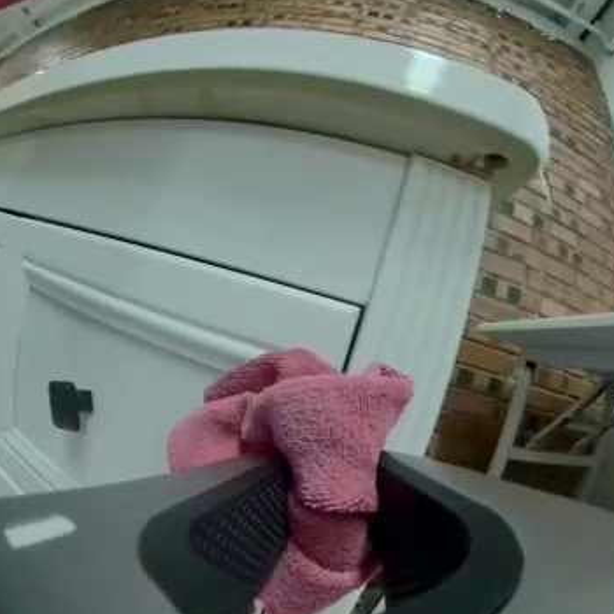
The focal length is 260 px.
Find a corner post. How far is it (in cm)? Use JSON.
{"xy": [413, 316], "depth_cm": 12.5}
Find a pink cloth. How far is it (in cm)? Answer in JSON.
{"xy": [306, 455], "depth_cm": 8.3}
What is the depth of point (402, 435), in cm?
12.0
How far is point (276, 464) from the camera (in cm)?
9.0
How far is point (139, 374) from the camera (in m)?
0.128
